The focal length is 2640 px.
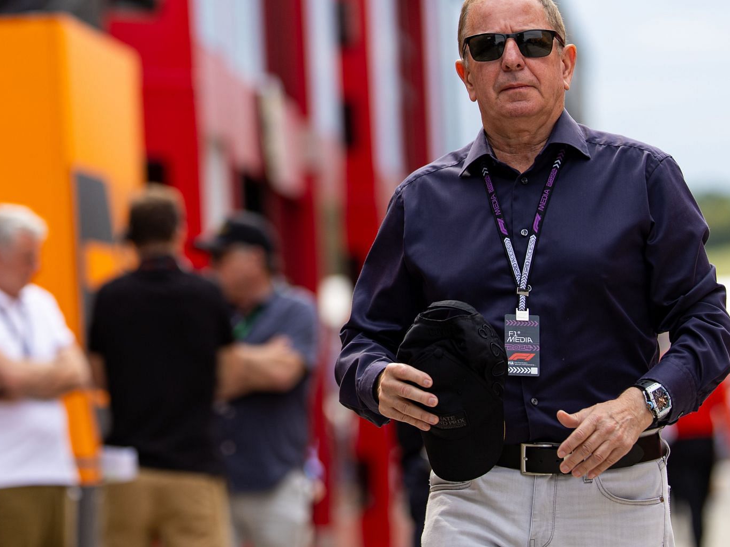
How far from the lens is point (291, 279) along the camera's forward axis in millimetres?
27458

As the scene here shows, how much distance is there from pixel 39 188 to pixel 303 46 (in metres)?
13.8

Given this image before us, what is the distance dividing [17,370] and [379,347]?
4.27 meters

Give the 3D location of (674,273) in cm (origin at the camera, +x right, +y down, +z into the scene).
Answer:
(68, 0, 582)

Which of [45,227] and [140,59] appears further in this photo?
[140,59]

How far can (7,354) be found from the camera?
10.4 metres

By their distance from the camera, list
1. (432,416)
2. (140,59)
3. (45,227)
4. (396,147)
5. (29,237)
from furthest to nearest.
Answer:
(396,147)
(140,59)
(45,227)
(29,237)
(432,416)

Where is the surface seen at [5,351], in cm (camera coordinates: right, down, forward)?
(-142, 31, 1044)

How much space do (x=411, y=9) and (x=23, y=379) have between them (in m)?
31.9

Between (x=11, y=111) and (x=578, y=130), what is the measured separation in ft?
26.2

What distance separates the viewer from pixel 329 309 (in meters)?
29.1

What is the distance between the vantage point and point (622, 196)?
5886mm

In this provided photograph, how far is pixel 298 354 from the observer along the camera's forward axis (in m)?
12.2

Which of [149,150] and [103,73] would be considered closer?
[103,73]

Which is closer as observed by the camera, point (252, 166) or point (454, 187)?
point (454, 187)

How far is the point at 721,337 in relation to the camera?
5.73 metres

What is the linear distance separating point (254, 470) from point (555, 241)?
649cm

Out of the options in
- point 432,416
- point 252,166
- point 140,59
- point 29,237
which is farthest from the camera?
point 252,166

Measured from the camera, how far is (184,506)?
1084 cm

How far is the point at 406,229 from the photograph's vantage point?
617cm

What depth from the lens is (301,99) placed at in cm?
2739

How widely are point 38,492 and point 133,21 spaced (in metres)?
9.91

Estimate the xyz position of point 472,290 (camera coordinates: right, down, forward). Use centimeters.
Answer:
(24, 4, 593)
